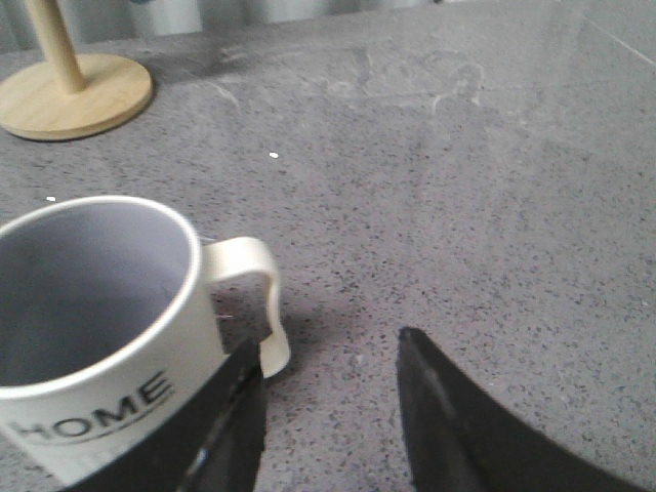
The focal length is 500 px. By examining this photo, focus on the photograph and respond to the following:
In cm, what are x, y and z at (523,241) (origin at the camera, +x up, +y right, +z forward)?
(-0.4, 11.8, 30.3)

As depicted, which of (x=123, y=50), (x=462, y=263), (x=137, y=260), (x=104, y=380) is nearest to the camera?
(x=104, y=380)

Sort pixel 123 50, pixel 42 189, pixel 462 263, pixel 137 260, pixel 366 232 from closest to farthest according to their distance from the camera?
pixel 137 260 < pixel 462 263 < pixel 366 232 < pixel 42 189 < pixel 123 50

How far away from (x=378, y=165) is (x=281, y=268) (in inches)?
4.56

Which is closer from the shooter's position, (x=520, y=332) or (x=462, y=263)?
(x=520, y=332)

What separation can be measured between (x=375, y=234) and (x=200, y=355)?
16.1 centimetres

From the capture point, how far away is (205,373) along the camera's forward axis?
18.0cm

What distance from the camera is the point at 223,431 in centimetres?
7.6

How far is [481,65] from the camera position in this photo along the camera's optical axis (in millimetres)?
468

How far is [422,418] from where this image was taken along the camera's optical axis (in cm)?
9.0

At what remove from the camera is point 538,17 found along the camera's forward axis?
54.3 cm

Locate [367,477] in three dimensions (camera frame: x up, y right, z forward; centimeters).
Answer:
(-9.9, 1.7, 20.8)

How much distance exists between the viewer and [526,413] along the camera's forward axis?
0.742ft

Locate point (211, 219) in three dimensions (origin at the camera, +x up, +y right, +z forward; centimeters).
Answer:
(0.9, -7.3, 32.3)

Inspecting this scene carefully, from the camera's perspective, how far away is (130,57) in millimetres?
496

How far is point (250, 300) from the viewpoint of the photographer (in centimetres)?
27.5

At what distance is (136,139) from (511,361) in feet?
1.010

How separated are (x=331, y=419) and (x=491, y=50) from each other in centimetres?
40.1

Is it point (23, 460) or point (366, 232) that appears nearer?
point (23, 460)

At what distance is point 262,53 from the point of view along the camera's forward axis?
49.6cm

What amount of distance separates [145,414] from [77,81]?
0.347 meters

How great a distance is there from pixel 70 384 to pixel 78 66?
35.8cm

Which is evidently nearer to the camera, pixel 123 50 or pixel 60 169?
pixel 60 169
